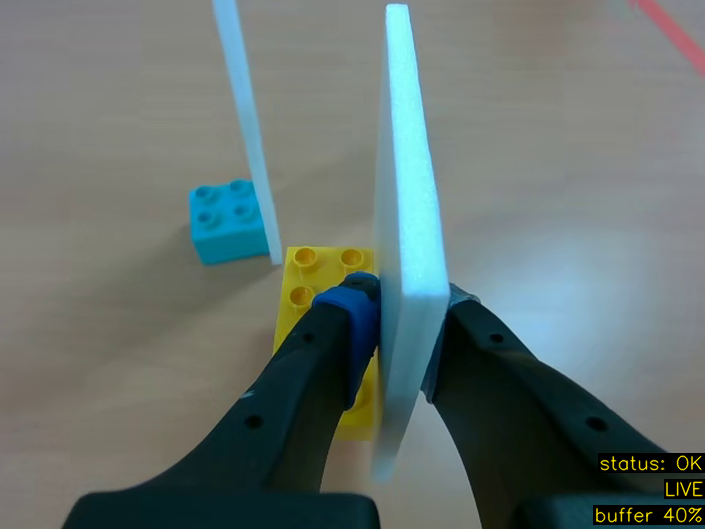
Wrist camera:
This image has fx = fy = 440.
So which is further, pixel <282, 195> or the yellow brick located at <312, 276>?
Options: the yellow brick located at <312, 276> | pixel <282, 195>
pixel <282, 195>
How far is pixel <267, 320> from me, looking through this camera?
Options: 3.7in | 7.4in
7.4in
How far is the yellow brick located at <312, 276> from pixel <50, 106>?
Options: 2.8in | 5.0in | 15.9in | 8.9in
8.9in
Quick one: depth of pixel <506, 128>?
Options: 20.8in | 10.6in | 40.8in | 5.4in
10.6in
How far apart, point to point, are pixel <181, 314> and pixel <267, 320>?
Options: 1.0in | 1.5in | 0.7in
1.5in
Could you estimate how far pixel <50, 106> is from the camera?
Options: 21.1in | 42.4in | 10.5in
10.5in
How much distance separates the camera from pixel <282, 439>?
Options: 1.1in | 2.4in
2.4in
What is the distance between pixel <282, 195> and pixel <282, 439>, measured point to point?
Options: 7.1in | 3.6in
7.1in
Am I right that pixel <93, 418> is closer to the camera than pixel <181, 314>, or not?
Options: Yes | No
Yes
